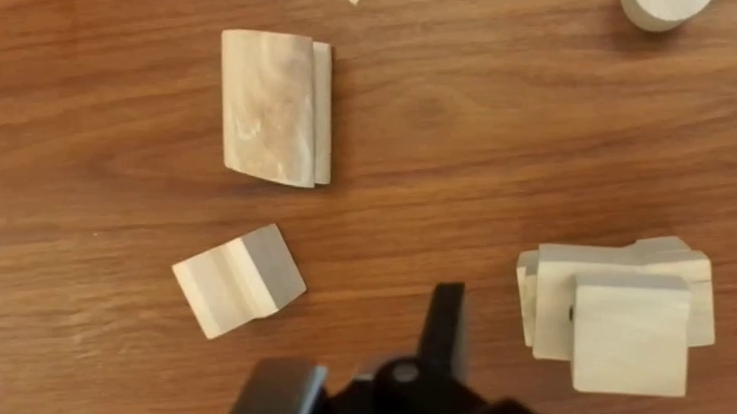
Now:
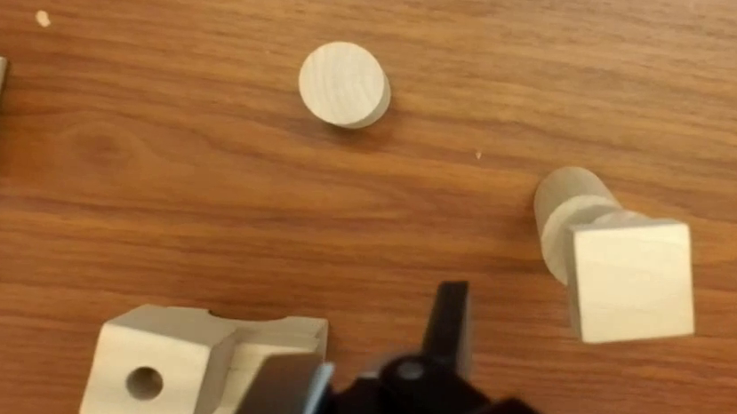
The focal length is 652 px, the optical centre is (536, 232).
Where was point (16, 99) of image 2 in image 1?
[346, 81]
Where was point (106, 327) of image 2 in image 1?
[542, 263]
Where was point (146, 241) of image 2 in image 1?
[487, 193]
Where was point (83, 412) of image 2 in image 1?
[535, 350]
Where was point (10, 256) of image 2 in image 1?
[371, 233]
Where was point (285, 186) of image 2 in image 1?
[609, 108]
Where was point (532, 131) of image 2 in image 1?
out of view
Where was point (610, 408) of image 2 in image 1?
out of view
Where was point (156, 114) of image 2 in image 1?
[472, 64]
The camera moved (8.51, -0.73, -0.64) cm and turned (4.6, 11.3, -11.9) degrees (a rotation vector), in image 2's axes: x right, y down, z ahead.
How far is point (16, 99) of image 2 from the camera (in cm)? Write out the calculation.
Same point in image 1: (346, 81)
Lens distortion: small
Corrected for the turn = (346, 81) rotated by (-4.6, -11.3, 11.9) degrees = (235, 74)
Disparity in x = 235 - 16 = 219 px
Pixels from centre = 235 - 536 = -301 px
Depth = (focal length * move right - pixels from centre * move ahead) / disparity = (652 * 8.51 - (-301) * (-0.64)) / 219 = (5548.52 - 192.64) / 219 = 5355.88 / 219 = 24.5 cm
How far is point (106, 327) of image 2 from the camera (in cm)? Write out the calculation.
Same point in image 1: (542, 263)
Lens distortion: small
Corrected for the turn = (542, 263) rotated by (-4.6, -11.3, 11.9) degrees = (400, 304)
Disparity in x = 400 - 106 = 294 px
Pixels from centre = 400 - 536 = -136 px
Depth = (focal length * move right - pixels from centre * move ahead) / disparity = (652 * 8.51 - (-136) * (-0.64)) / 294 = (5548.52 - 87.04) / 294 = 5461.48 / 294 = 18.6 cm
